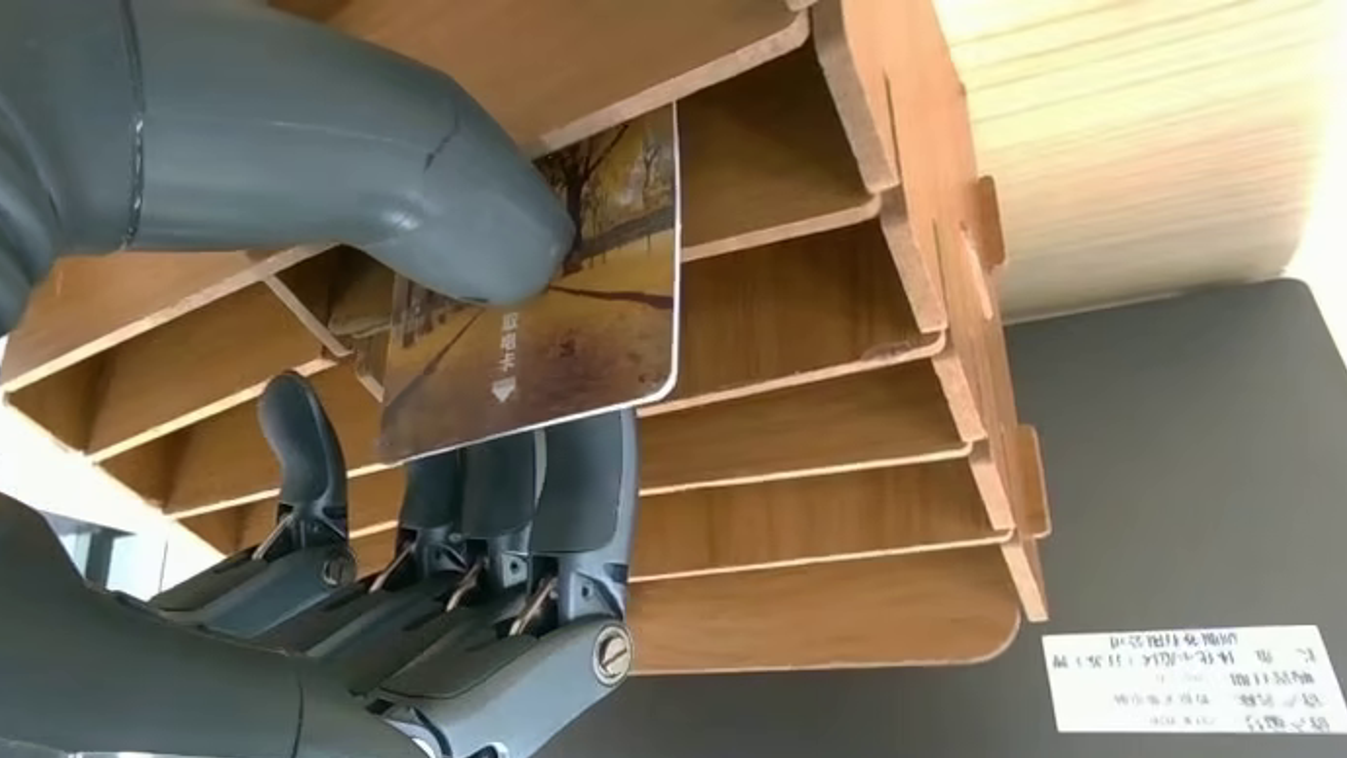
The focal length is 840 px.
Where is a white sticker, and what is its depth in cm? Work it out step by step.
Position in the image: (1193, 678)
Edge pixels: (1199, 630), (1199, 731)
Apparent size = 731 - 630 = 101 px
Physical size ≈ 2.9 cm
Depth = focal length × physical size / apparent size = 840 × 2.9 / 101 = 24.1 cm
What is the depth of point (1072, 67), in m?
0.210
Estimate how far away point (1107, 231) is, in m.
0.268
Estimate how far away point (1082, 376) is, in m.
0.292
